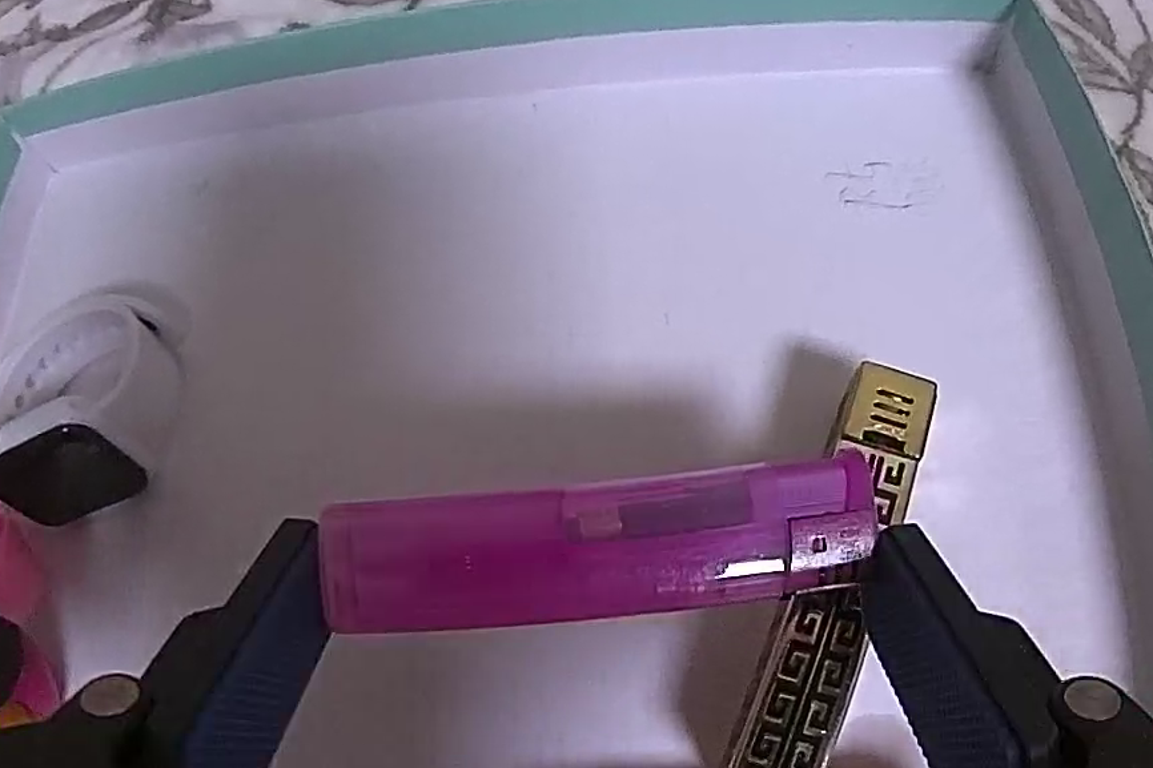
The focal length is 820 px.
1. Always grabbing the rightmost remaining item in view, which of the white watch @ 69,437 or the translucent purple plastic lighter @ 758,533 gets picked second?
The white watch.
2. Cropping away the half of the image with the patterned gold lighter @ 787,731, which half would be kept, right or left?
Left.
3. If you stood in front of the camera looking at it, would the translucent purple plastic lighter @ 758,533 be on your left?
Yes.
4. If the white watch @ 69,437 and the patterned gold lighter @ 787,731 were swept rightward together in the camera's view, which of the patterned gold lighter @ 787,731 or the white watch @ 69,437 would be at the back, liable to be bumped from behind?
The white watch.
